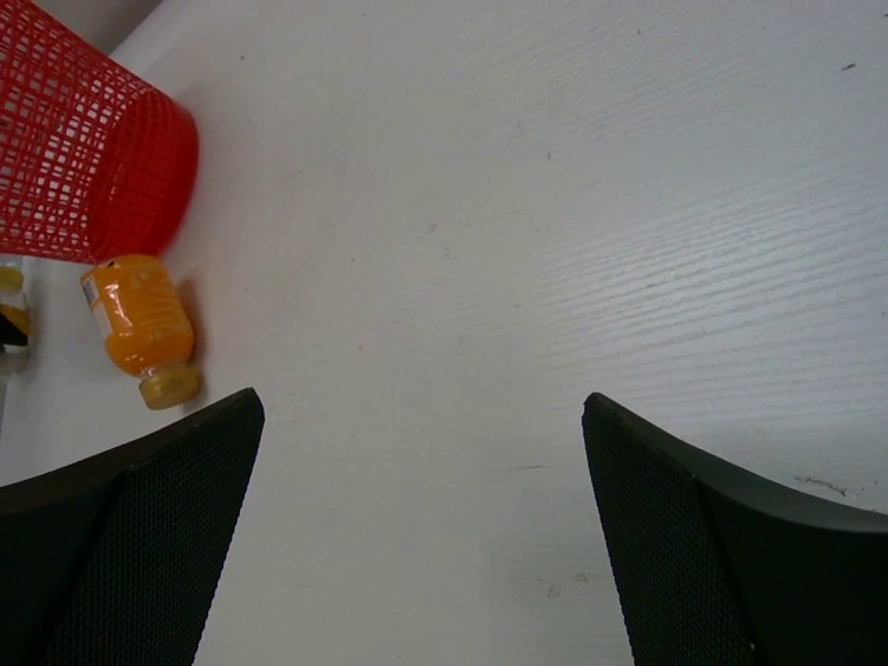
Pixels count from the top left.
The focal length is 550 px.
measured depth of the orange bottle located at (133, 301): 40.5 centimetres
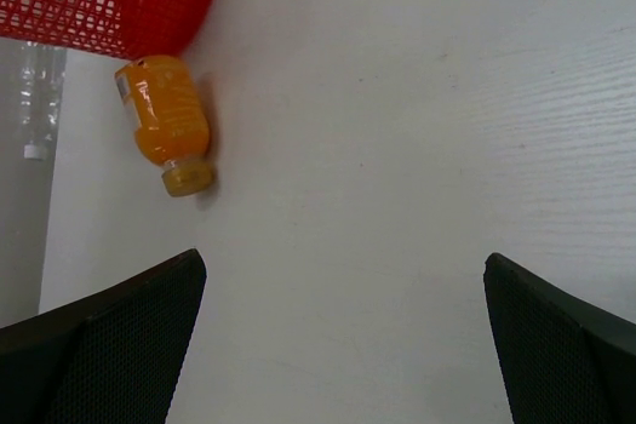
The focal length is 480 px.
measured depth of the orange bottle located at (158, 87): 39.7 centimetres
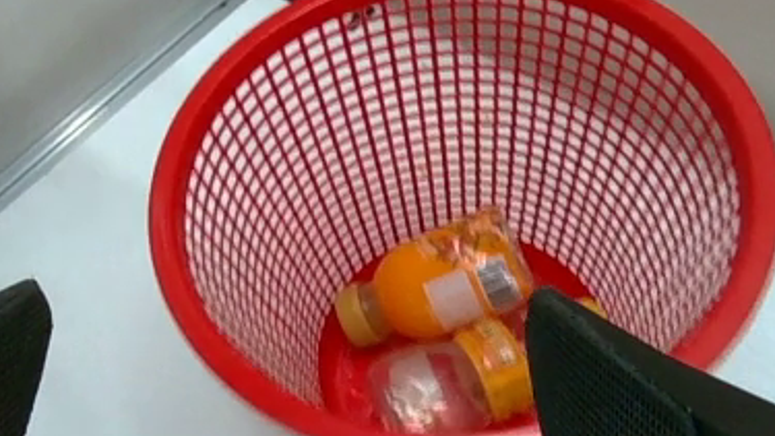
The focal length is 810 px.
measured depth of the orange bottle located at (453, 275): 47.6 centimetres
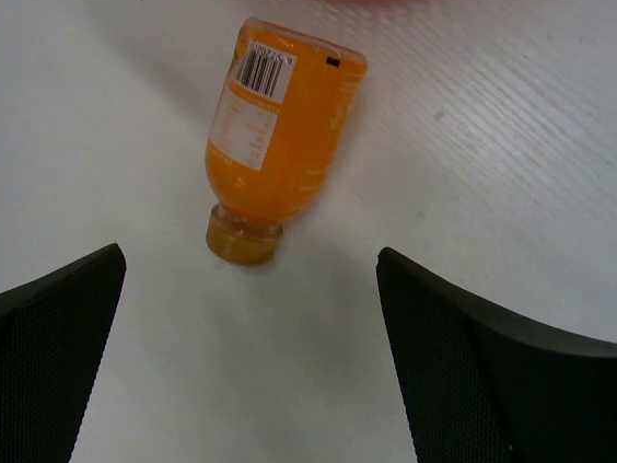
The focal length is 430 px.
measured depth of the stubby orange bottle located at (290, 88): 17.2 centimetres
